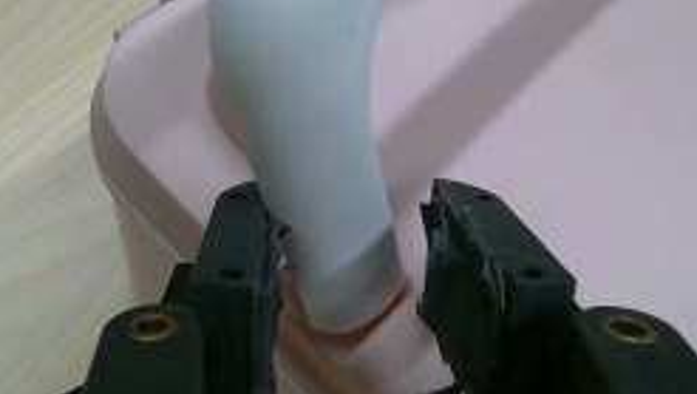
How far does the surface at column 579, row 117 lie from the point of view of this shot?

167 mm

Need to know if the surface at column 225, row 304 is further from the camera than the surface at column 89, row 333. Yes or no?

no

How far from the surface at column 641, row 128 is the surface at column 225, row 304?

138 mm

Would you say the surface at column 216, row 145 or the surface at column 641, row 128 is farther from the camera?

the surface at column 641, row 128

depth of the surface at column 117, row 242

255 mm

What's the z-distance of the surface at column 449, row 253 from the camera?

94 mm

